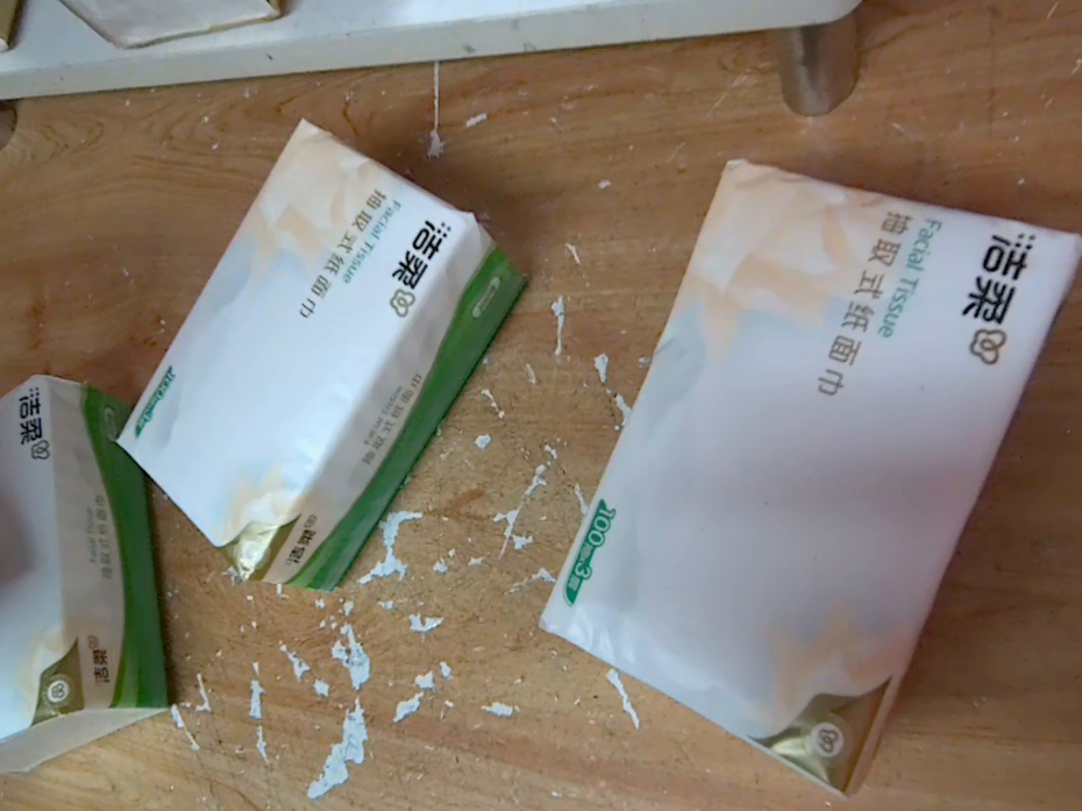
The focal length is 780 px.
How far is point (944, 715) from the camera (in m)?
0.22
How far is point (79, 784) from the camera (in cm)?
34.8
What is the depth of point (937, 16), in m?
0.26
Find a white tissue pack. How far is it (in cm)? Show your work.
Position in the image: (863, 312)
Endpoints: (695, 711), (908, 201)
Size in pixels = sqrt((908 - 695)**2 + (711 - 201)**2) = 553 px
Actual size ~ 12.9 cm
Distance from the camera = focal length * actual size / size in pixels = 780 * 12.9 / 553 = 18.2 cm
